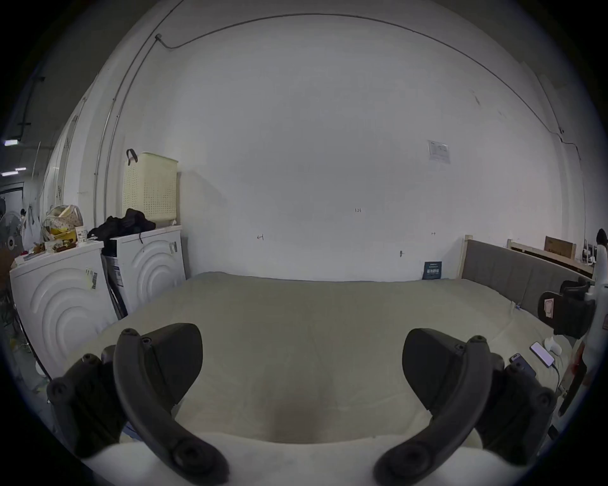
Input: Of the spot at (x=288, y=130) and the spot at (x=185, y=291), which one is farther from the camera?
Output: the spot at (x=288, y=130)
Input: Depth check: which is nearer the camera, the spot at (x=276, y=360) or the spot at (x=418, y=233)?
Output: the spot at (x=276, y=360)
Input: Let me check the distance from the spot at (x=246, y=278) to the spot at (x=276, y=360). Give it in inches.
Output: roughly 29.6 inches
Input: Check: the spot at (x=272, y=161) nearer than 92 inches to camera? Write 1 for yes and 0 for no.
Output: 1
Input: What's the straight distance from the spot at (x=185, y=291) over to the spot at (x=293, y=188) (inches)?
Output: roughly 35.9 inches
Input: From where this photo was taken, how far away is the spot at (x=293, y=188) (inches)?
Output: roughly 44.3 inches
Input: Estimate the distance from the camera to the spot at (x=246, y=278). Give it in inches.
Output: roughly 44.8 inches
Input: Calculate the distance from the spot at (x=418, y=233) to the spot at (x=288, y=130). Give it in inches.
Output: roughly 45.6 inches
